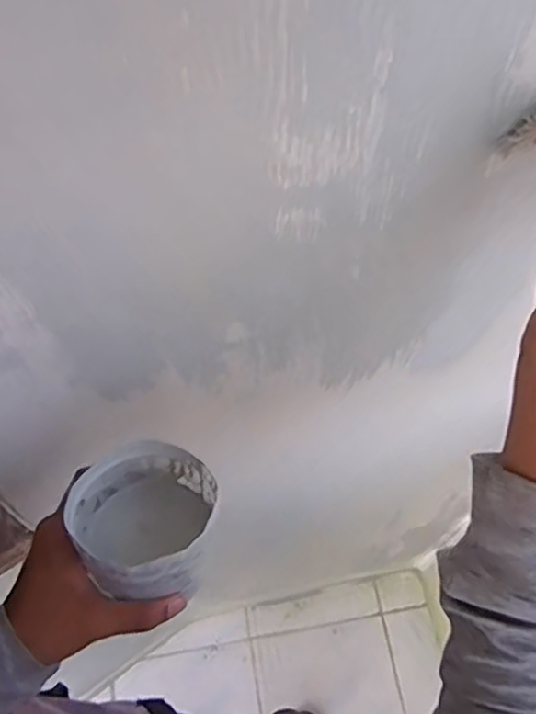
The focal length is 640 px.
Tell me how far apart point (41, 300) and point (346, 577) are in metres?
1.162

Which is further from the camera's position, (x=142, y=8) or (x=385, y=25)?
(x=385, y=25)

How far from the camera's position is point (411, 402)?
0.655m

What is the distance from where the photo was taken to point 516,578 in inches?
11.32

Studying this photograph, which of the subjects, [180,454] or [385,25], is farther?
[180,454]

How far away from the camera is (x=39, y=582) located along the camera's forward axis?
16.80 inches

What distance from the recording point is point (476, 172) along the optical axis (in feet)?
1.188

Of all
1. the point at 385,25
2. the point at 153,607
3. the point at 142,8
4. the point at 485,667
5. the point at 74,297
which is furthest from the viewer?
the point at 153,607

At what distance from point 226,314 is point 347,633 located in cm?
116.4

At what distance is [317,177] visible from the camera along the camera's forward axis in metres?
0.339

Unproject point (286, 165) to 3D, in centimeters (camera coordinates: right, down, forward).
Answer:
(0.9, -9.7, 32.7)

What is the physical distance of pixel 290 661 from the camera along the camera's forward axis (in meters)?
1.372

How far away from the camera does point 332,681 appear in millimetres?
1353

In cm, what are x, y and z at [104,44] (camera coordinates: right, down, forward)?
(-6.4, -12.2, 25.4)

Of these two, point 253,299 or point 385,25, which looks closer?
point 385,25

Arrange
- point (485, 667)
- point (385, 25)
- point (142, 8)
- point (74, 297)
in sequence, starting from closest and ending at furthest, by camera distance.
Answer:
point (142, 8) < point (385, 25) < point (485, 667) < point (74, 297)

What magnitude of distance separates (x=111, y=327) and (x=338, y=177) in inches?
6.93

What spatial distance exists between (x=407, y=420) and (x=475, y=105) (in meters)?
0.423

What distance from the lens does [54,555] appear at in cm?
42.7

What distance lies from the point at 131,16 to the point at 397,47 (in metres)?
0.114

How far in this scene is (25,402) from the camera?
0.446m

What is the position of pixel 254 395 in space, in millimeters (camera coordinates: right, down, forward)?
(-12, 33, 541)

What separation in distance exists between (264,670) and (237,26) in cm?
137.0
